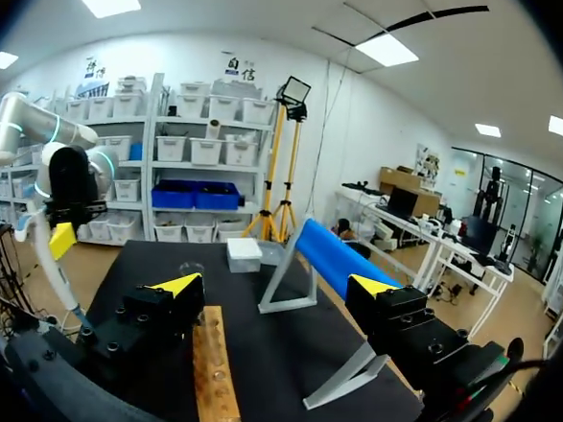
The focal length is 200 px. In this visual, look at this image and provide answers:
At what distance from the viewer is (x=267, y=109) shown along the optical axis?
1745 millimetres

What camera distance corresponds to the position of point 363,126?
9.140 ft

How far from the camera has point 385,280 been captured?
22.6 cm

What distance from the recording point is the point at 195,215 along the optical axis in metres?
2.07

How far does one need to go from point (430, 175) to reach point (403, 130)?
5.057 ft

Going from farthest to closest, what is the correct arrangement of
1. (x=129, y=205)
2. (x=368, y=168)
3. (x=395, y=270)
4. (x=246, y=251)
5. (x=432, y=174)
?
(x=432, y=174), (x=368, y=168), (x=395, y=270), (x=129, y=205), (x=246, y=251)

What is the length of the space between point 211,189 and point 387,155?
2.93 m

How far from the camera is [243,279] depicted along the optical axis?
60.5cm

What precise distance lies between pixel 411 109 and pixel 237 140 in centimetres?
358.9

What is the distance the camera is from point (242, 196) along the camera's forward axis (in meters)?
2.04

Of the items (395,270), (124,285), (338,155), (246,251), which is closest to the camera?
(124,285)

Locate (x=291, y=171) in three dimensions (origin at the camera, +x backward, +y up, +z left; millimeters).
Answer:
(-2124, 423, -102)

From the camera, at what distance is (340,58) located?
216.3 cm

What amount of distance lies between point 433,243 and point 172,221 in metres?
2.55

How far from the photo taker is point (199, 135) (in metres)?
1.98

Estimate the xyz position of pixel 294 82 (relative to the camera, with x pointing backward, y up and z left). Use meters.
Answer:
(-1.490, 1.109, -0.122)

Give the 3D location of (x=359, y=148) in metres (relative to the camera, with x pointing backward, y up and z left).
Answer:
(-2.870, 0.965, -1.207)

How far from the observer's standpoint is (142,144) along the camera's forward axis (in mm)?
1479

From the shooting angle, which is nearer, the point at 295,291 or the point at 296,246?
the point at 296,246

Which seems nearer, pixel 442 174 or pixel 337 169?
pixel 337 169

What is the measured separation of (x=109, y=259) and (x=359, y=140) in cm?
360.2

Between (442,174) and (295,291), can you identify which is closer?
(295,291)

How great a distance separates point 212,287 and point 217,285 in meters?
0.02
